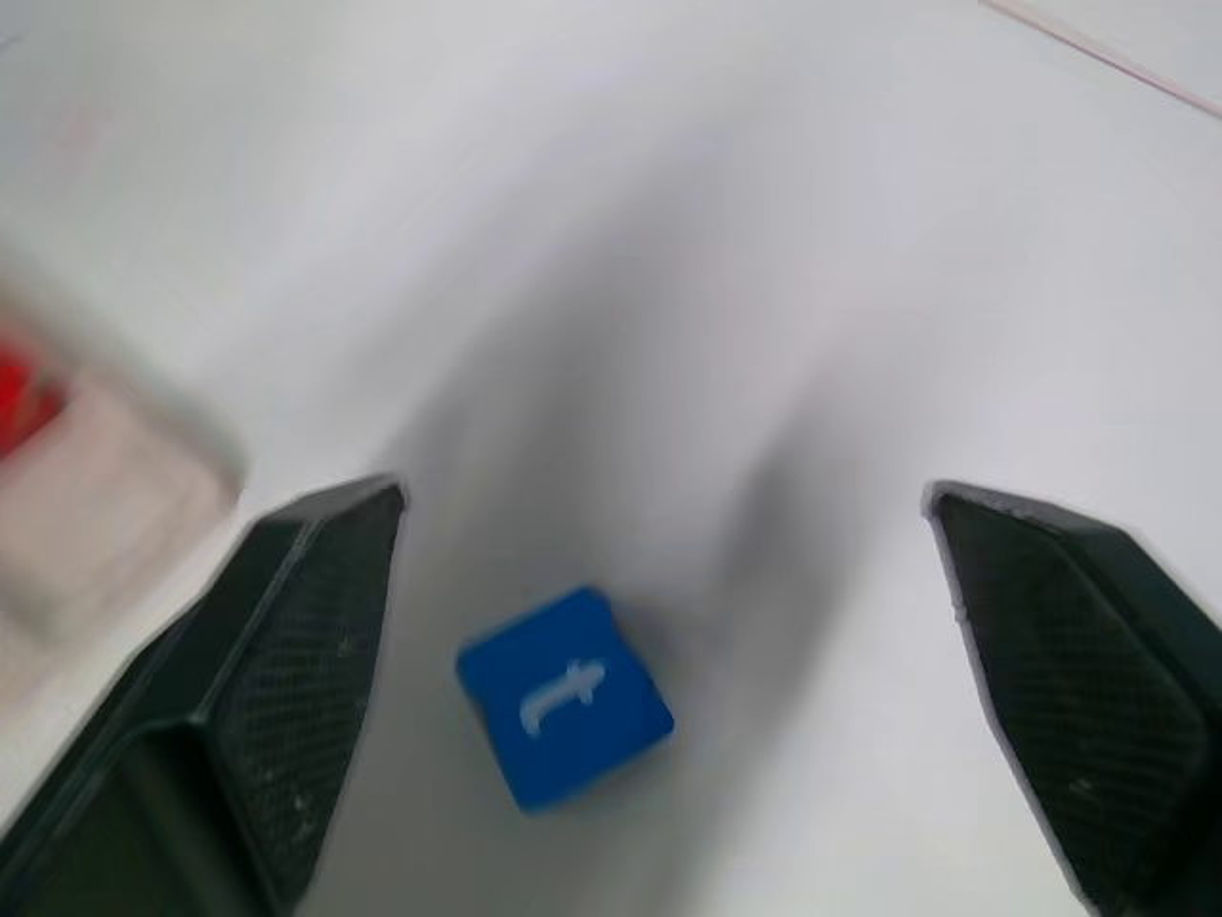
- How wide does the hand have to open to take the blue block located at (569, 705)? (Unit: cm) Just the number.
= 2.8
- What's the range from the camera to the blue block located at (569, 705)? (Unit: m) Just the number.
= 0.128
